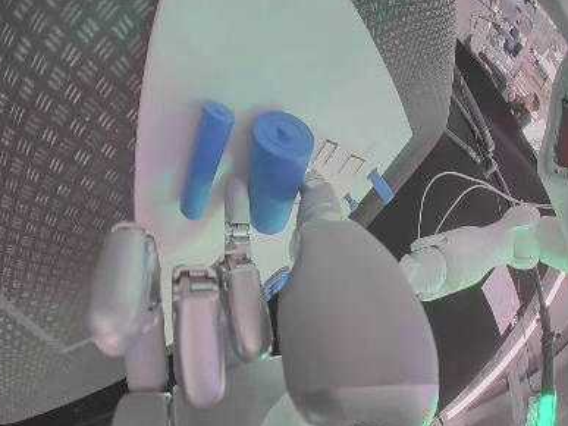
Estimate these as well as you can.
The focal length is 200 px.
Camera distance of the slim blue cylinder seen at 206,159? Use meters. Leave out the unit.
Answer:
0.080
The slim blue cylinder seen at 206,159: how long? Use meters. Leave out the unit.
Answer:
0.049
